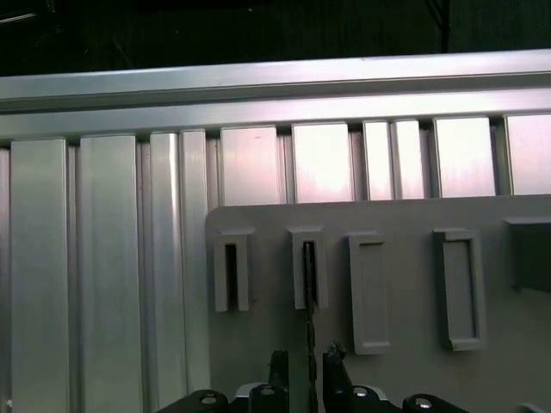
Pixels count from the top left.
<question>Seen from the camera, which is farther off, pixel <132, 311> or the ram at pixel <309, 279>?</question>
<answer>pixel <132, 311></answer>
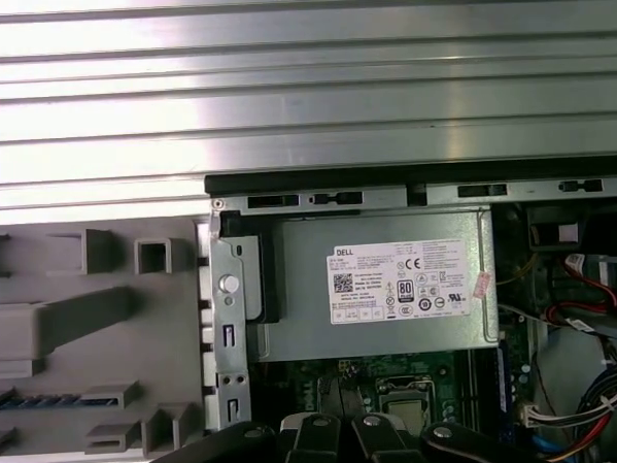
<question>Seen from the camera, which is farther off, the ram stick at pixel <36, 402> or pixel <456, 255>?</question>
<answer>ram stick at pixel <36, 402></answer>
